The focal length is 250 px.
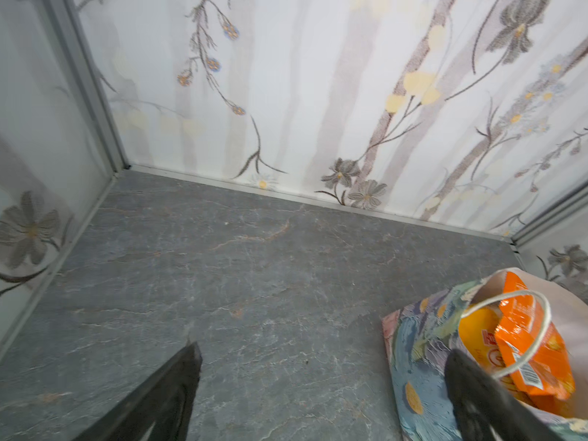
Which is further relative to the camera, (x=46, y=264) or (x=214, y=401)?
(x=46, y=264)

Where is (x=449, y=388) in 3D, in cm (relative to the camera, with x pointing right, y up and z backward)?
(5.7, -5.8, -8.5)

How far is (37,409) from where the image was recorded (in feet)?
1.087

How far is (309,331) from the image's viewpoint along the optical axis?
0.452 metres

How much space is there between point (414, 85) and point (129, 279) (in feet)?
1.964

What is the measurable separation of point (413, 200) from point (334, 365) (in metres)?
0.467

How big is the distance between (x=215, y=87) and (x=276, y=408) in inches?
20.20

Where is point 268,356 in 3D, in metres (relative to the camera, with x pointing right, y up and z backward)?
(-0.040, -0.209, -0.414)

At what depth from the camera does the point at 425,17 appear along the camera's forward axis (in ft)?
1.219

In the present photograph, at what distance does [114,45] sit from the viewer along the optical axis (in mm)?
416

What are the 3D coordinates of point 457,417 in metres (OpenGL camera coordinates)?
(0.057, -0.064, -0.080)

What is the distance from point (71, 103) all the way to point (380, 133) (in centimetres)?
56.9

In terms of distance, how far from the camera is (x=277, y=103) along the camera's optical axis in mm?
484

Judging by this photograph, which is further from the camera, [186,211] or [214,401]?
[186,211]

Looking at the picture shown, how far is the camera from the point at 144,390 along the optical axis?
0.077 m

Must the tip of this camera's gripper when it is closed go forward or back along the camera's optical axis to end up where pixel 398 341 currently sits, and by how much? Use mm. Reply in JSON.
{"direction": "forward", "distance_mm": 286}

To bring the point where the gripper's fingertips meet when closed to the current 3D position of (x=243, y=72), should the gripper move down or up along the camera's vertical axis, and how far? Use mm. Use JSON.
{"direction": "up", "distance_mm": 294}

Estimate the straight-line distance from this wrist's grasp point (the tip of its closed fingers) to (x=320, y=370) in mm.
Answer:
377

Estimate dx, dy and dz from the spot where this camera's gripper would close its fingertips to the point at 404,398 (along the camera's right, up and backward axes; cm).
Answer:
(15.7, -20.1, -26.0)

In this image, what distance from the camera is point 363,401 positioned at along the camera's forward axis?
40.9 centimetres

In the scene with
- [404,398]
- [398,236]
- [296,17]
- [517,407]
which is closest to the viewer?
[517,407]

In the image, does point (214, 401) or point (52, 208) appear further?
point (52, 208)

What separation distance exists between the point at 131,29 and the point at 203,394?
1.700ft

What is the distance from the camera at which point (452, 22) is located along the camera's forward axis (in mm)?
370

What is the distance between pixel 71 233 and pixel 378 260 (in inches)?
23.53

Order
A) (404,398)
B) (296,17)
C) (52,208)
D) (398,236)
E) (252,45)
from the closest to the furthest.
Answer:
(404,398)
(296,17)
(252,45)
(52,208)
(398,236)

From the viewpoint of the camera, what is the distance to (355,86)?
1.492 feet
